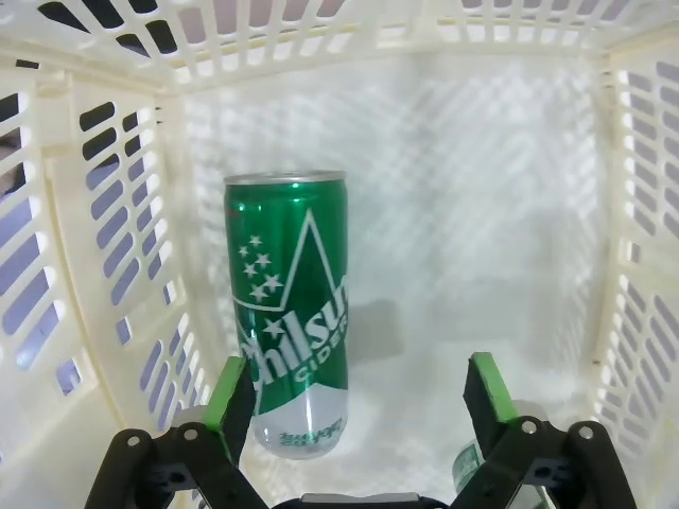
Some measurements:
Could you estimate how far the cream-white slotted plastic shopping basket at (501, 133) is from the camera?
16.9 cm.
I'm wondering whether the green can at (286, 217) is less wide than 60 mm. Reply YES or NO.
YES.
